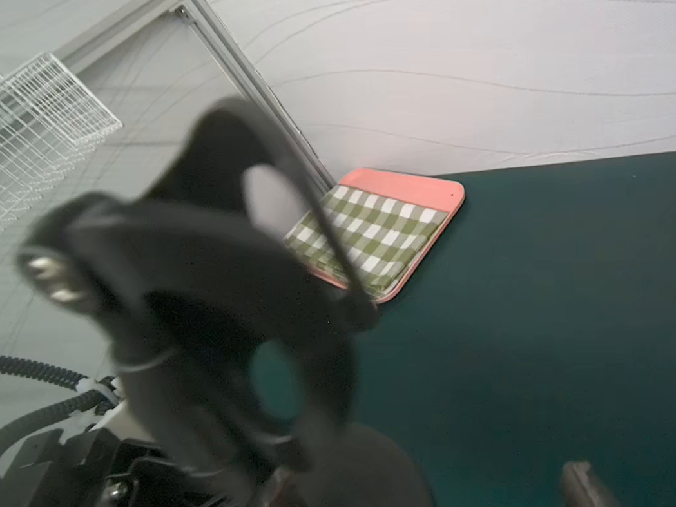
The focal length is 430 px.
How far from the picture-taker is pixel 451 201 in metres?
0.622

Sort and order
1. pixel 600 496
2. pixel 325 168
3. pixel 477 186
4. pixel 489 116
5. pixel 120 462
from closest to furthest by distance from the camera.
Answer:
pixel 600 496 → pixel 120 462 → pixel 489 116 → pixel 477 186 → pixel 325 168

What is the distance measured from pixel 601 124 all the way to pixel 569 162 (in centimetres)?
7.4

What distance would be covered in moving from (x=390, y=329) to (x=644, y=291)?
0.296 m

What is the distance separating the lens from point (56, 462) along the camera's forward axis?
23.1cm

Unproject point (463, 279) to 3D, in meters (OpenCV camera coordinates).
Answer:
(0.166, 0.031, 0.540)

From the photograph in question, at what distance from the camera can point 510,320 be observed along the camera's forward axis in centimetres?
46.0

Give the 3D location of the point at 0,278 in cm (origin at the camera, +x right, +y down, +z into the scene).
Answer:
(-38.9, 2.7, 60.1)

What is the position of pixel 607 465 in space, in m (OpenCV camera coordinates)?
(0.222, 0.163, 0.323)

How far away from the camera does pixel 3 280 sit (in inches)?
23.71

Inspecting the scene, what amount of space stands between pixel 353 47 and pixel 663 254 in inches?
18.96

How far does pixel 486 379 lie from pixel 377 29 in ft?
1.476

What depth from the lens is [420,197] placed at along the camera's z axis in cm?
66.9

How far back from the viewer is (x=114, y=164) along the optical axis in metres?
0.674

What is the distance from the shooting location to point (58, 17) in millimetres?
625

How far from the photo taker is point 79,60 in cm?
63.2

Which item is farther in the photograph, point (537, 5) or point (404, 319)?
point (404, 319)

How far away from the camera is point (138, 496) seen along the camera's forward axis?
0.733 ft

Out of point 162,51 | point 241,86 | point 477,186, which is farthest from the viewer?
point 241,86

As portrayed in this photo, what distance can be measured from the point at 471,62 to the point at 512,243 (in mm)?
229

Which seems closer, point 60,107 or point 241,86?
point 60,107

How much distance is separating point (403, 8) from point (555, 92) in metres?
0.218

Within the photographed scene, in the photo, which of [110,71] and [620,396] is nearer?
[620,396]
